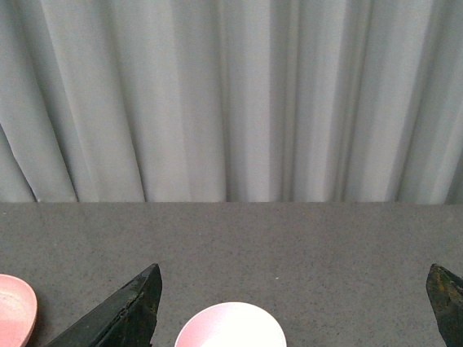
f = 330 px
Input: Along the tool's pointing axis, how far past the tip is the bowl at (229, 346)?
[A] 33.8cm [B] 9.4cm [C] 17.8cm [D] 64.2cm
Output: [C] 17.8cm
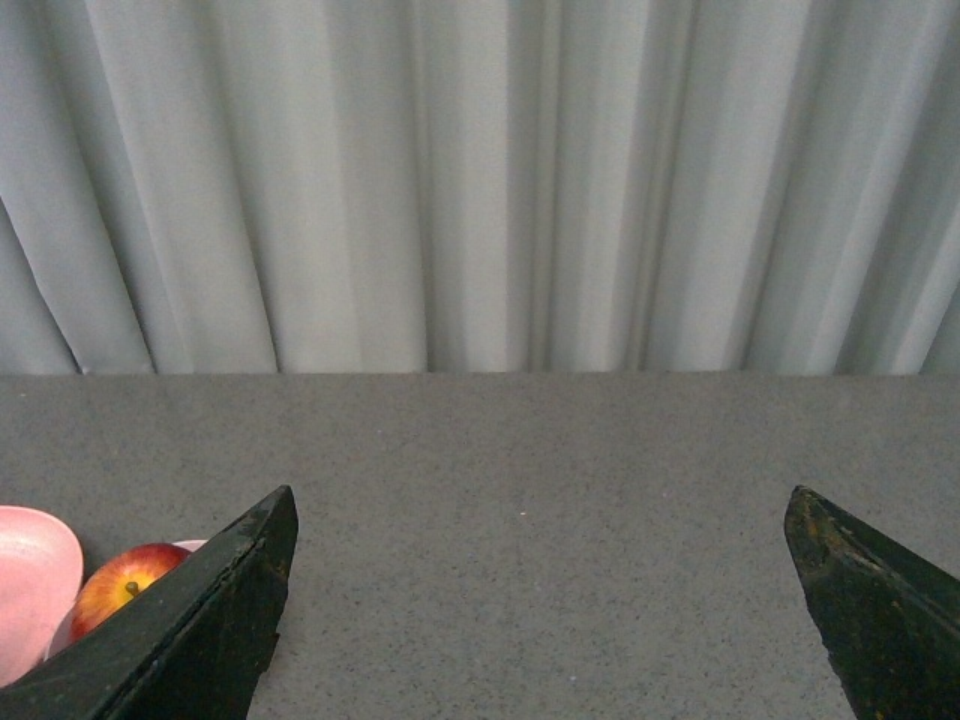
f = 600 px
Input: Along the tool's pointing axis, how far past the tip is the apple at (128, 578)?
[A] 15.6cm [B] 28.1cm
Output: [A] 15.6cm
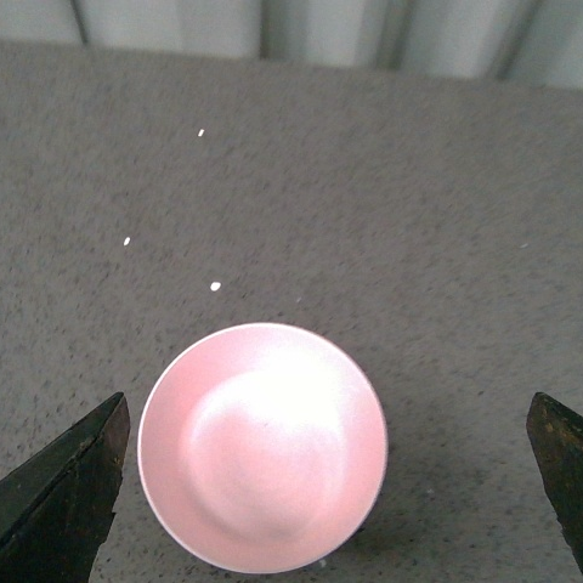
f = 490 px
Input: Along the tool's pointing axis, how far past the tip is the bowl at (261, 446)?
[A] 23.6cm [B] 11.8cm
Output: [B] 11.8cm
